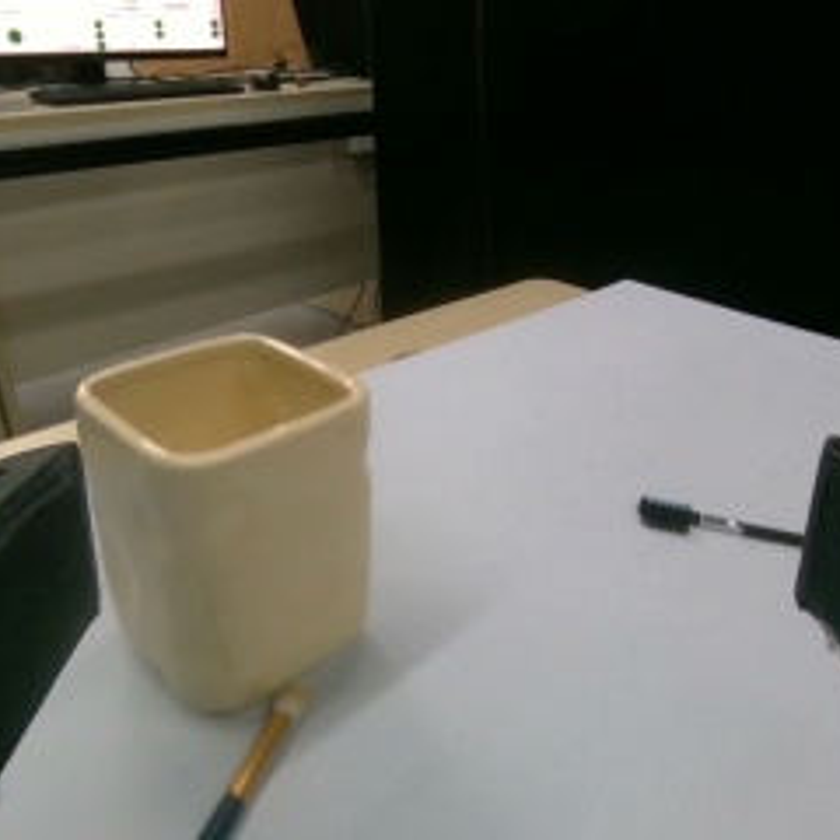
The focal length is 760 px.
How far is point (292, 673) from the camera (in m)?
0.280
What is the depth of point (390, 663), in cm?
29.8
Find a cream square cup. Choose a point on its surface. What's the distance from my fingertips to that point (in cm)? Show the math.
Where the fingertips would meet: pixel (436, 470), depth ~ 11.4 cm
Cream square cup: pixel (225, 425), depth ~ 31.0 cm
Ahead = object depth - fingertip depth = 31.0 - 11.4 = 19.6 cm
Right of the fingertips ~ -6.9 cm
Down from the fingertips ~ -0.5 cm
Straight-line distance = sqrt(ahead**2 + right**2 + down**2) = sqrt(19.6**2 + (-6.9)**2 + (-0.5)**2) = 20.8 cm
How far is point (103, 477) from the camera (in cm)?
25.4
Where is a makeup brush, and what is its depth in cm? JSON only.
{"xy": [292, 701], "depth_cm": 27.5}
